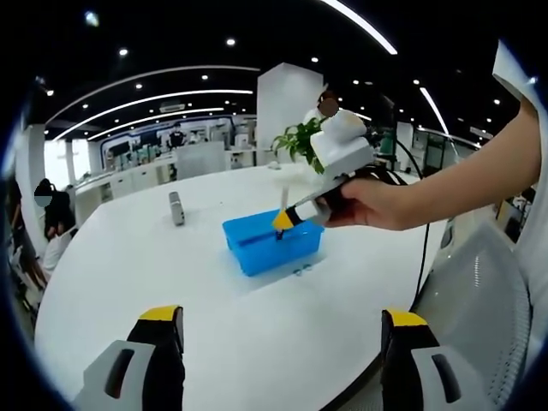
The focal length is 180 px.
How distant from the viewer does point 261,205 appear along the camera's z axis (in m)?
0.57

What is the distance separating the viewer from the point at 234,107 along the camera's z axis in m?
4.13

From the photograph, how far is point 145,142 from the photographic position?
3346 millimetres

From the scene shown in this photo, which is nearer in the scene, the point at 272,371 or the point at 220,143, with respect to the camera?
the point at 272,371

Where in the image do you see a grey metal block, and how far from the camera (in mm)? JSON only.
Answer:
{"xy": [176, 208], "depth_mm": 419}

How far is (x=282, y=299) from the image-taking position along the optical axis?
0.823 ft

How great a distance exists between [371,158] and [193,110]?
5225 mm

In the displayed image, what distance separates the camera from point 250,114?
439.7cm

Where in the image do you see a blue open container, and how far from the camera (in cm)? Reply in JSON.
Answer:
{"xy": [271, 244], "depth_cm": 28.4}

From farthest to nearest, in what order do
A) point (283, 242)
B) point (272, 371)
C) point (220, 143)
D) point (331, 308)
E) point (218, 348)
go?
1. point (220, 143)
2. point (283, 242)
3. point (331, 308)
4. point (218, 348)
5. point (272, 371)

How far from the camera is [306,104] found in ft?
8.97

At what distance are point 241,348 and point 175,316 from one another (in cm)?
13.8

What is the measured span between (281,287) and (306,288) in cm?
4.1

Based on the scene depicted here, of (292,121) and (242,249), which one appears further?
(292,121)

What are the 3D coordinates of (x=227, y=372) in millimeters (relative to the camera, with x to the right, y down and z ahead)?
(-63, 170, 143)

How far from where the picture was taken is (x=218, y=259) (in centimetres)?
33.0

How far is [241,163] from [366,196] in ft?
12.25

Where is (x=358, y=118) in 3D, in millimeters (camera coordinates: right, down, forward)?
(91, -125, 182)

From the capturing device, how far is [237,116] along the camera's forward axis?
429.6 cm
